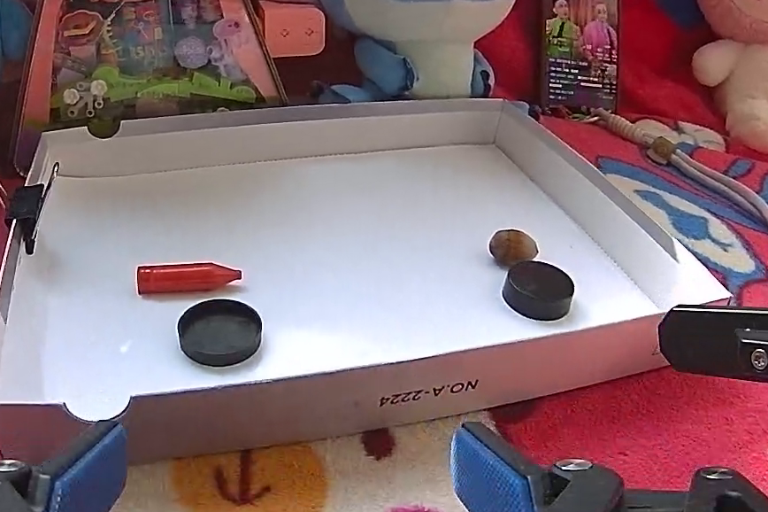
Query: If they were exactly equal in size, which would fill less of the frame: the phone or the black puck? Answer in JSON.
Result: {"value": "the phone"}
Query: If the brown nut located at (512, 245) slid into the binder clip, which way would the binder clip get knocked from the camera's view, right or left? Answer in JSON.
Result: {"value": "left"}
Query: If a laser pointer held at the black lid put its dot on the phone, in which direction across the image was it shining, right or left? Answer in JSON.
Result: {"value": "right"}
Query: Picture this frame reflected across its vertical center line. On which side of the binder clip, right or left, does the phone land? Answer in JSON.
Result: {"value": "left"}
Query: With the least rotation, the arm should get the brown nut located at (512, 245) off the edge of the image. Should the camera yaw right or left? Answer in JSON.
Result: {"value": "left"}
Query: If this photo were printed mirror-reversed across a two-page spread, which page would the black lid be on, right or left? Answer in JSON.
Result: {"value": "right"}
